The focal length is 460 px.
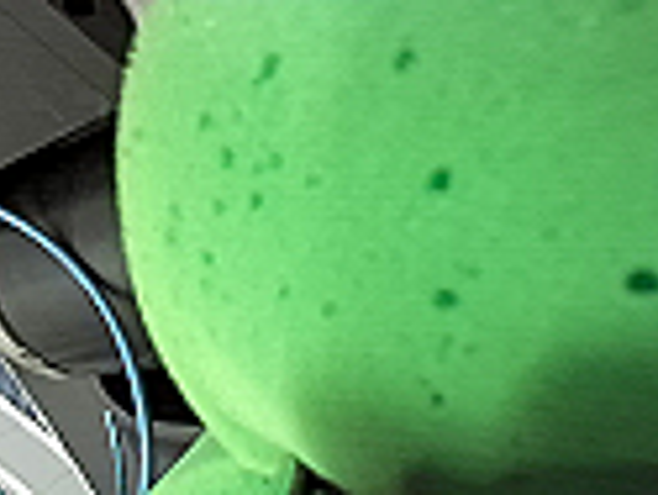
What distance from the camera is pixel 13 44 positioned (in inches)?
4.81

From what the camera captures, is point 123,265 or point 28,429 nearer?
point 123,265

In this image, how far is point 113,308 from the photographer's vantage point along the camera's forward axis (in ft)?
0.561

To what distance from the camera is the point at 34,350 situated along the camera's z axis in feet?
0.662

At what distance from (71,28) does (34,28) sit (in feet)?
0.041

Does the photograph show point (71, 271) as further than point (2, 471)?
No

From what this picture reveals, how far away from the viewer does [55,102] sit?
5.23 inches

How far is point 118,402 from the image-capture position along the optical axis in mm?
265

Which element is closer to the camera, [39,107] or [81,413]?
[39,107]

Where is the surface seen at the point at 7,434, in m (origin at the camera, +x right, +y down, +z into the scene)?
(-0.643, 0.376, 0.849)

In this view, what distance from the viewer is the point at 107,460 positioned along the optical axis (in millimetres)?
319

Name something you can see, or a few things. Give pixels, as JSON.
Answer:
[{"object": "blue cable", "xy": [113, 329]}, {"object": "bright green sponge", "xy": [439, 223]}]

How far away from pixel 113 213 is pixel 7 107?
0.048 metres

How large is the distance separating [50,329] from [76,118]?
10.6 cm

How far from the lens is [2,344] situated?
0.205m

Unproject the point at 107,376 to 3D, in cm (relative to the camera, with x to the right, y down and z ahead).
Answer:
(-14.1, 8.3, 27.9)

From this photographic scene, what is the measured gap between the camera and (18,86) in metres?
0.131

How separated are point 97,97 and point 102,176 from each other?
0.048m
